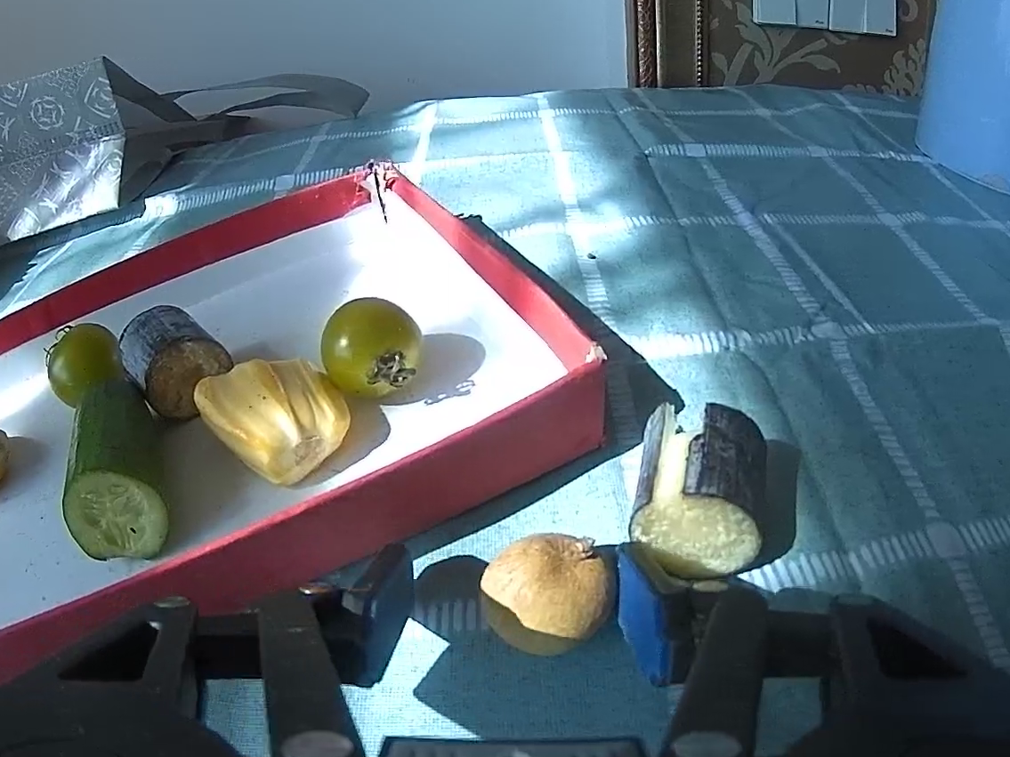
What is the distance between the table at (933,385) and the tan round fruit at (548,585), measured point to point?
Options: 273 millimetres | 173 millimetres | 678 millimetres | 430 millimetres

173 millimetres

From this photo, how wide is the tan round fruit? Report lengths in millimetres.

30 millimetres

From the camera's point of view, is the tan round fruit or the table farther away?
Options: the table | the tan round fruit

the table

